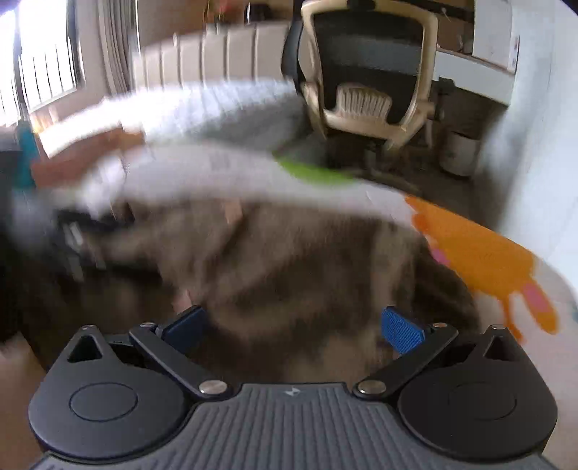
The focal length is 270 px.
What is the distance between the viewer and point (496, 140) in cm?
100.5

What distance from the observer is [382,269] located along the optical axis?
15.0 centimetres

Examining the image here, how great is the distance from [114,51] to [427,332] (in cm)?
280.8

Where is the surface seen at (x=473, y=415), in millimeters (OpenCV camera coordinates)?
(39, 37, 41)

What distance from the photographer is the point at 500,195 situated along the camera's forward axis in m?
0.947

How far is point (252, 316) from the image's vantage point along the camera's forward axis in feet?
0.481

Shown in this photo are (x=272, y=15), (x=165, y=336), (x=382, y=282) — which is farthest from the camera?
(x=272, y=15)

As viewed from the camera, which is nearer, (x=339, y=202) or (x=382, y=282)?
(x=382, y=282)

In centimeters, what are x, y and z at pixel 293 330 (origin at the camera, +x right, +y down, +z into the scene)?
(0.0, 4.6, 14.3)

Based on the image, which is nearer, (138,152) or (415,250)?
(415,250)

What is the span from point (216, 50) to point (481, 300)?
153.9 centimetres

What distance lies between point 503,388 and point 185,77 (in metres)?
1.737

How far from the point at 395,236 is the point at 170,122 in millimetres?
650

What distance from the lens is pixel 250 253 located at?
0.164 m

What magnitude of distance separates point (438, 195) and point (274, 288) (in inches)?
49.90

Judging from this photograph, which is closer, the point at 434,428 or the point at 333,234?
the point at 434,428

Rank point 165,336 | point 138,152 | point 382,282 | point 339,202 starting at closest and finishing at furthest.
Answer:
point 165,336
point 382,282
point 339,202
point 138,152

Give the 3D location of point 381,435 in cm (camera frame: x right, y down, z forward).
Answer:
(1.7, 3.7, 4.2)

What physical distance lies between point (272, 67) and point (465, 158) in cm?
120.6

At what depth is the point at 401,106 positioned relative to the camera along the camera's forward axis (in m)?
0.767

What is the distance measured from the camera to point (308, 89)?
0.864 metres

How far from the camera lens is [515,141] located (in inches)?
30.87

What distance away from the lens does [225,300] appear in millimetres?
150
